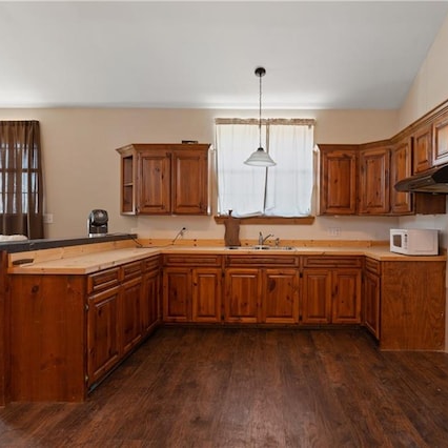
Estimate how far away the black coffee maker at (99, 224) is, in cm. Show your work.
Edge pixels: (98, 209), (98, 235)
Actual span: about 32.2 cm
Span in pixels = 235 - 209 = 26 px
Focal length: about 330 px
Depth = focal length * actual span / span in pixels = 330 * 32.2 / 26 = 408.7 cm
